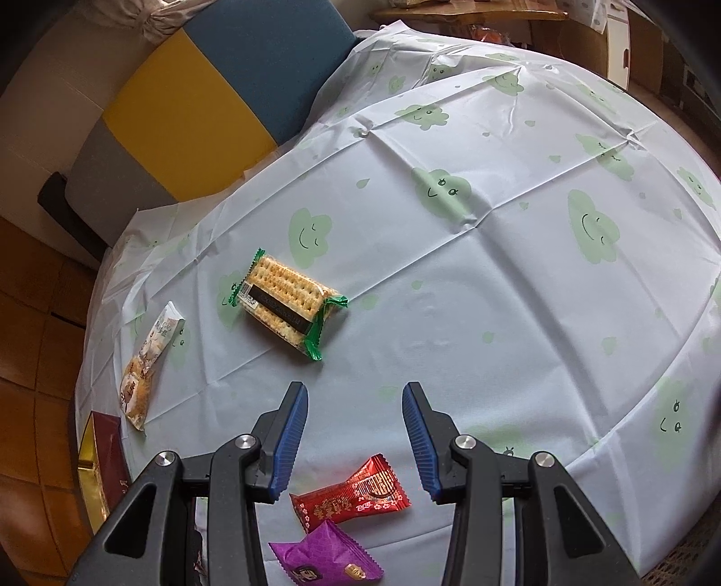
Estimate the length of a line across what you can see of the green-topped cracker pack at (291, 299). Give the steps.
True size ≈ 4.7 cm
Edges: (273, 330), (306, 276)
Size in the image = √((306 − 273)² + (330 − 276)²) = 63 px
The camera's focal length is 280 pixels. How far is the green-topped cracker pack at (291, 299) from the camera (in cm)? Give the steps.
Depth = focal length × true size ÷ size in the image = 280 × 4.7 ÷ 63 = 20.9 cm
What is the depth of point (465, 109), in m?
0.219
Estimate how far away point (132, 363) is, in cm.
27.6
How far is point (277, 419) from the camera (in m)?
0.089
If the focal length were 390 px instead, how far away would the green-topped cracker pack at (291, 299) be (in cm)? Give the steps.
Depth = focal length × true size ÷ size in the image = 390 × 4.7 ÷ 63 = 29.1 cm
